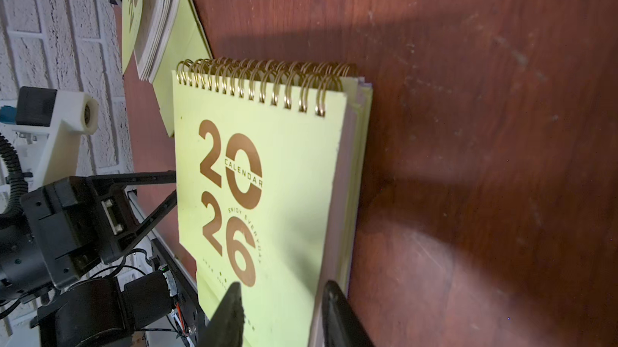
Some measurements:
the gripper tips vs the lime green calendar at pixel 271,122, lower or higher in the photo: lower
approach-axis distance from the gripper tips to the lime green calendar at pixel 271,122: 3.7 cm
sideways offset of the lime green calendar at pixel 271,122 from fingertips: left 0.7 cm
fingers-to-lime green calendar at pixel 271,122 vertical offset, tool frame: up 5.1 cm
